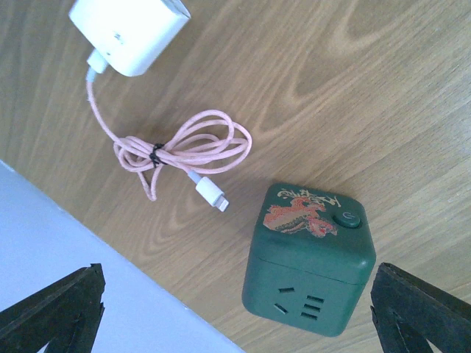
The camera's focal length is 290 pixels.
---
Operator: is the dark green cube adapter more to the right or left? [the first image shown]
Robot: right
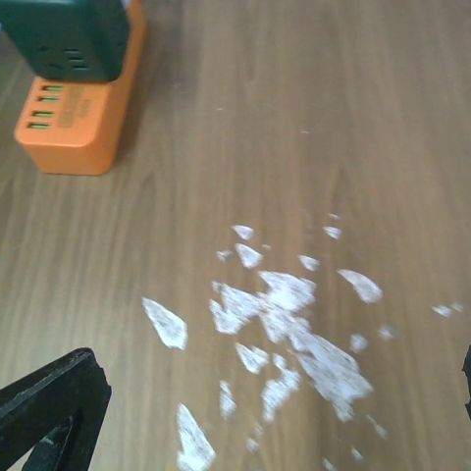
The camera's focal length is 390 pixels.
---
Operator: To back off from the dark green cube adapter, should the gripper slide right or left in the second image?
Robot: right
